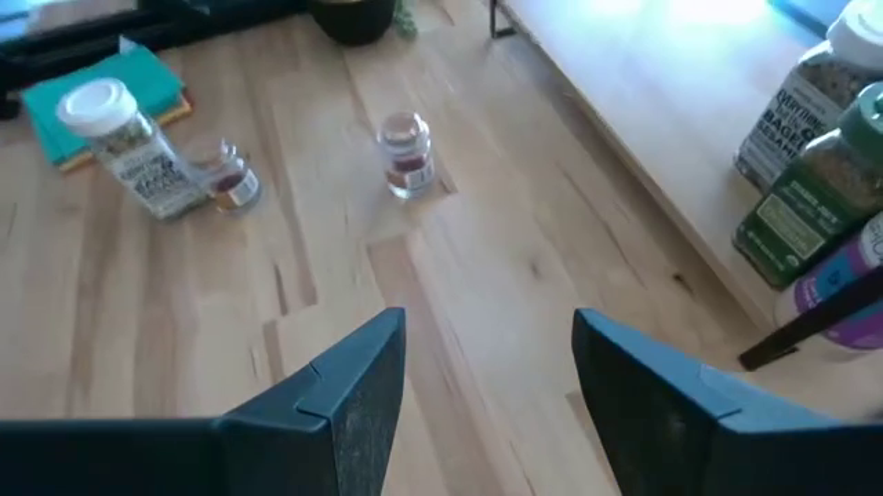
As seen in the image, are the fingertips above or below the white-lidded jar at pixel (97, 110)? Below
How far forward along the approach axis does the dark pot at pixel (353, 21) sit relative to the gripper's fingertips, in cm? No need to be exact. About 41 cm
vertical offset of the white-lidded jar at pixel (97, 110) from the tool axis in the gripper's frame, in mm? Up 39 mm
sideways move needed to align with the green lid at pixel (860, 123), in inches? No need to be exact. Right 6 in
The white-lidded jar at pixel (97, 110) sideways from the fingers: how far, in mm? Left 244 mm
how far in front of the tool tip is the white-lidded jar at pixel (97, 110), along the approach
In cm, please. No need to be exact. About 21 cm
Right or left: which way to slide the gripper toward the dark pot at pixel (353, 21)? Left
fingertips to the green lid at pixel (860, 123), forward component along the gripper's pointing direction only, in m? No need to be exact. About 0.10 m
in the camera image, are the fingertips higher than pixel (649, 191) No
